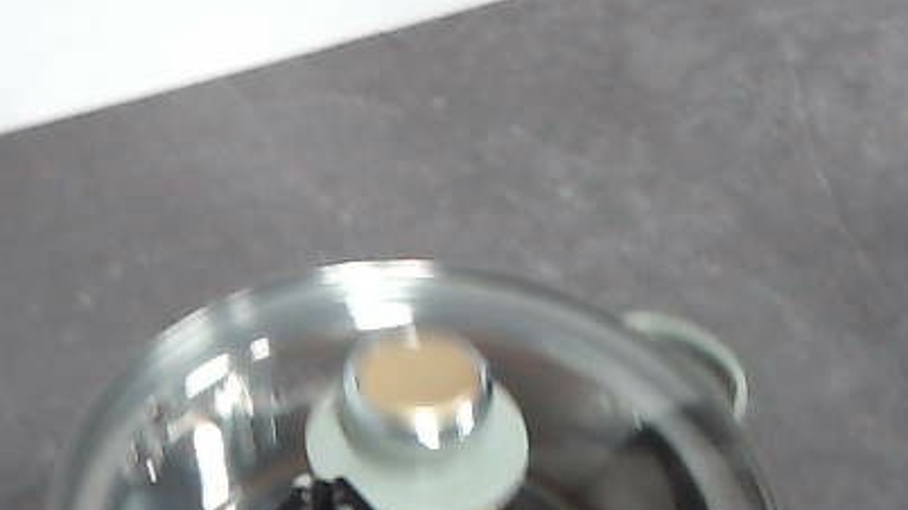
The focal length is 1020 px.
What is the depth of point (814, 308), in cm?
61.5
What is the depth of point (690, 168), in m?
0.732
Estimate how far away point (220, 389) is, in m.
0.405
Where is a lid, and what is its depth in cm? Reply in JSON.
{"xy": [466, 396], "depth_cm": 30.4}
